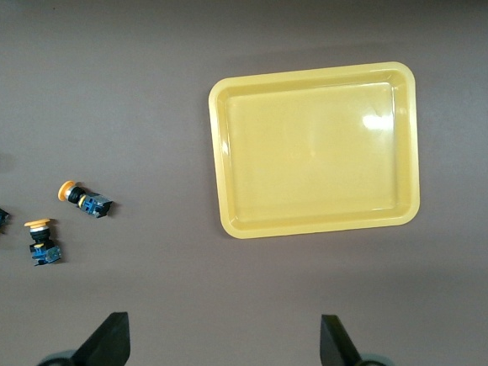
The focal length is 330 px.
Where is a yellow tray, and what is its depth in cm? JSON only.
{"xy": [315, 146], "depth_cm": 55.8}
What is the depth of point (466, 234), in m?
0.56
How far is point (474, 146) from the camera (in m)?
0.55
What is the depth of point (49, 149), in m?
0.57
